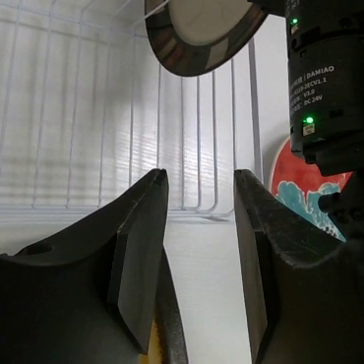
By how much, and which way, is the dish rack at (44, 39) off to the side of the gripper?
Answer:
The left/right gap between the gripper fingers and the dish rack at (44, 39) measures 16.9 cm left.
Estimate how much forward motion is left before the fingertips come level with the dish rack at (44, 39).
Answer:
The axial distance from the jaws to the dish rack at (44, 39) is 24.4 cm.
